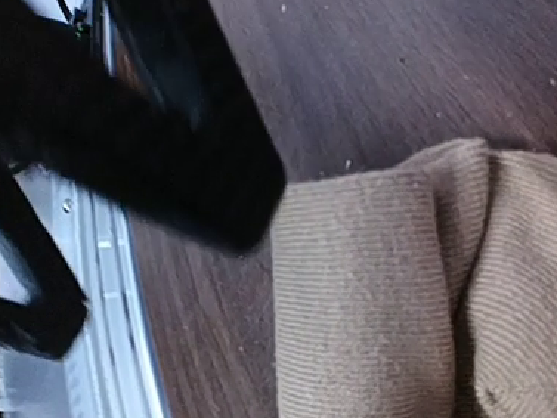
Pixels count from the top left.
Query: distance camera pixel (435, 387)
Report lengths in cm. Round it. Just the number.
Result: 8
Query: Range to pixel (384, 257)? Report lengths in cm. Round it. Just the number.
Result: 8
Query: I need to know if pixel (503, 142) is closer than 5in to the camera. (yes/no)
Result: yes
